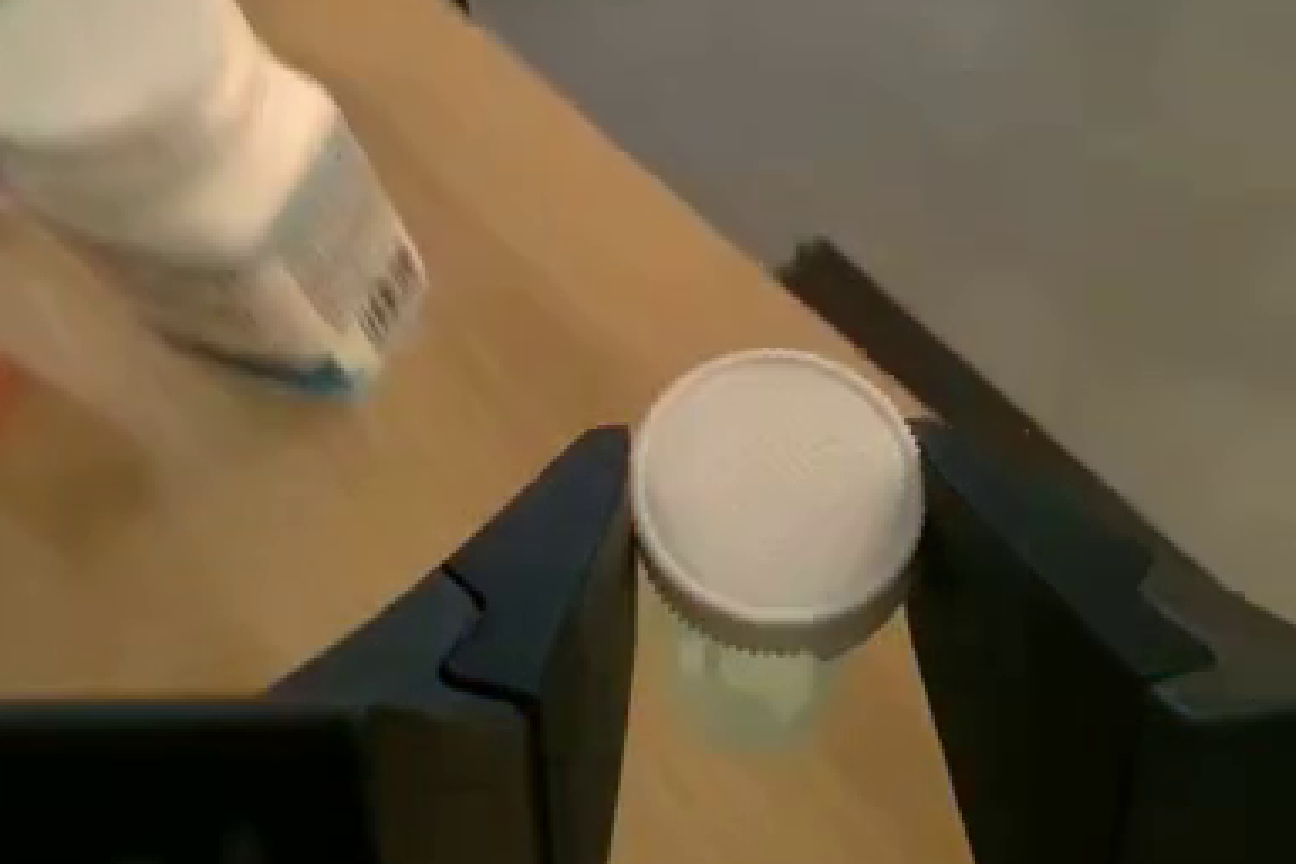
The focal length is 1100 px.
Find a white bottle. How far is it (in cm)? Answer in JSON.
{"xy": [183, 156], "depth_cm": 15.7}
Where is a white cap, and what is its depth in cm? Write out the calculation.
Pixel: (774, 460)
Endpoints: (777, 352), (777, 649)
Apparent size = 649 - 352 = 297 px
Real size: about 2.6 cm
Depth = focal length * real size / apparent size = 1100 * 2.6 / 297 = 9.6 cm
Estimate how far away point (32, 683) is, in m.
0.19
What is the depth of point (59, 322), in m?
0.23
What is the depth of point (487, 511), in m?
0.20
